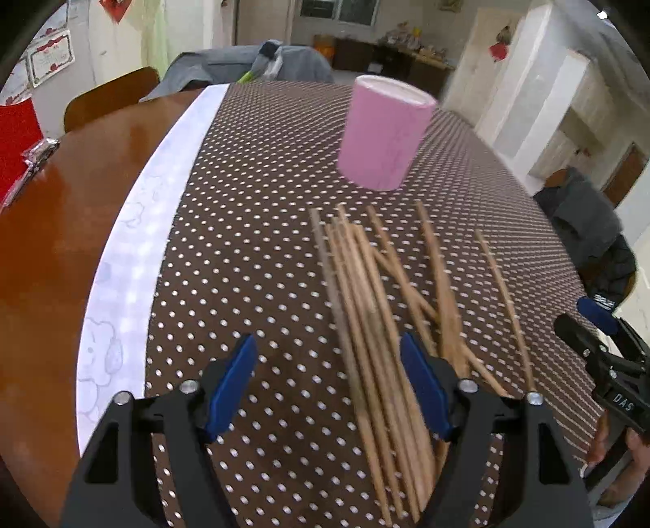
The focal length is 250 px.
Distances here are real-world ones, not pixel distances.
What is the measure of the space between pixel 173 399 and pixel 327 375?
96mm

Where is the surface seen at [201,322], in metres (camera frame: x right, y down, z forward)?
(-0.081, 0.033, 0.146)

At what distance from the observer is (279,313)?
0.517 ft

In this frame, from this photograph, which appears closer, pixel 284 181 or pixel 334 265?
pixel 334 265

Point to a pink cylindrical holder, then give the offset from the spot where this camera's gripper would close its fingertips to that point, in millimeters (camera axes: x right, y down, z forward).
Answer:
[384,134], offset (54, -161, 70)

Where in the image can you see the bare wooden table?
(61, 244)

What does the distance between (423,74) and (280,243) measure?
380.1 cm

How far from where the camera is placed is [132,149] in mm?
241

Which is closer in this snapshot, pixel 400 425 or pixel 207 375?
pixel 207 375

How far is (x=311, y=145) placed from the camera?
0.273 m

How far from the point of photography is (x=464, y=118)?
2.671m

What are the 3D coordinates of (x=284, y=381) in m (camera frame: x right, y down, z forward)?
(-0.024, 0.064, 0.136)

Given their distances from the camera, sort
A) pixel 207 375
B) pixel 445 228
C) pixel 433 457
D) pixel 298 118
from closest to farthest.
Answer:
1. pixel 207 375
2. pixel 433 457
3. pixel 445 228
4. pixel 298 118

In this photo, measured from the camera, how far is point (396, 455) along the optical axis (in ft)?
0.375

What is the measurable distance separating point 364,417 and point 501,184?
411 millimetres

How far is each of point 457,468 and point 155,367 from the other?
163 millimetres

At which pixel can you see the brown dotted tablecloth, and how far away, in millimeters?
[252, 211], 200 millimeters

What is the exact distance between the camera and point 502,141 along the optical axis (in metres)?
2.179

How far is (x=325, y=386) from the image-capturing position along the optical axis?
137 millimetres

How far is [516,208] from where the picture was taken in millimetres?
294
